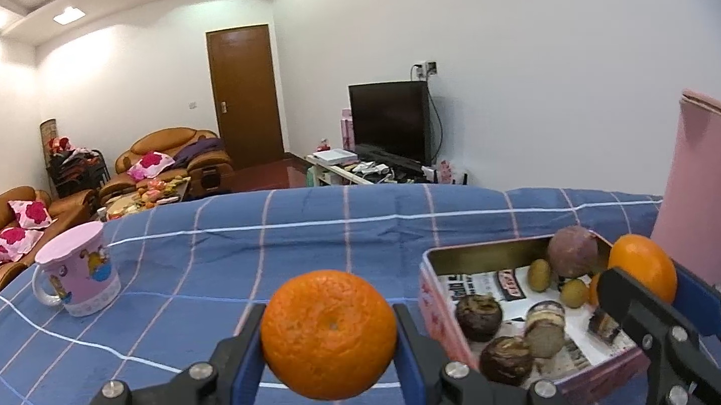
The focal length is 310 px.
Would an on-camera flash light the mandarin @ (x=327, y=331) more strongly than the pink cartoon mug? yes
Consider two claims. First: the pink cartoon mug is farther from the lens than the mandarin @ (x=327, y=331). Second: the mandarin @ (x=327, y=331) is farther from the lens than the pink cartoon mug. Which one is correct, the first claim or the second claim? the first claim
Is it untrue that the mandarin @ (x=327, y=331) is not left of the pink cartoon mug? no
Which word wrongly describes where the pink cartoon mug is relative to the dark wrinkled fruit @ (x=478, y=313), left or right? right
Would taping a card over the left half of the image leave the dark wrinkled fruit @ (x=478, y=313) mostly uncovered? yes
